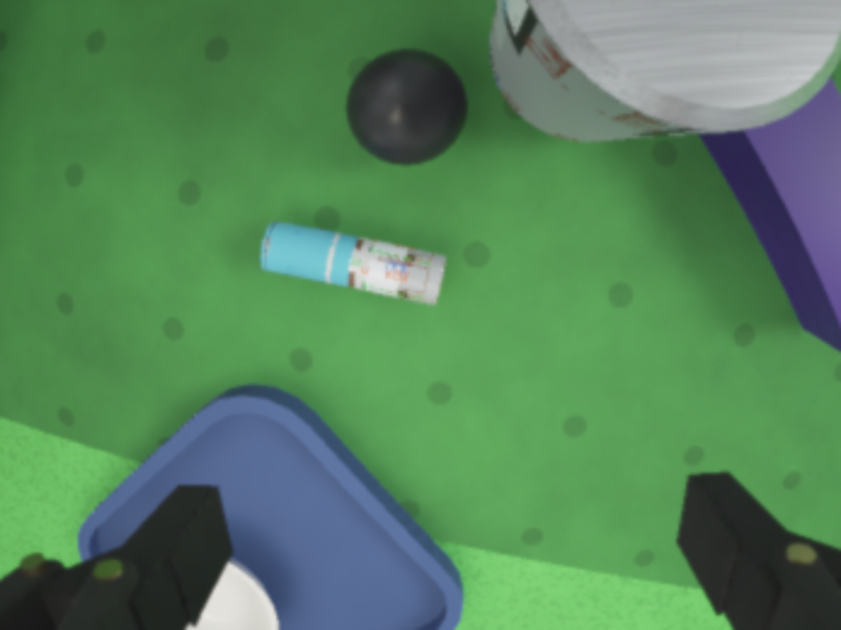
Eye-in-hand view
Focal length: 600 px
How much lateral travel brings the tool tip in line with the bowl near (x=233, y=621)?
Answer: 11.2 centimetres left
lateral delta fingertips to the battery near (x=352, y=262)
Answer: 3.4 centimetres left
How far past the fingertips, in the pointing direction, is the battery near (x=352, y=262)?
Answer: 11.4 centimetres
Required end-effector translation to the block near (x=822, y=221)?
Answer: 12.4 centimetres right / 5.5 centimetres up / 8.5 centimetres forward
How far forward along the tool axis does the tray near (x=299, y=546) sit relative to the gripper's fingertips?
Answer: 13.4 centimetres
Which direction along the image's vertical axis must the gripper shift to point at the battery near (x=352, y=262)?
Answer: up
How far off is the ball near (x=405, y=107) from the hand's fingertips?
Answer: 12.2 centimetres
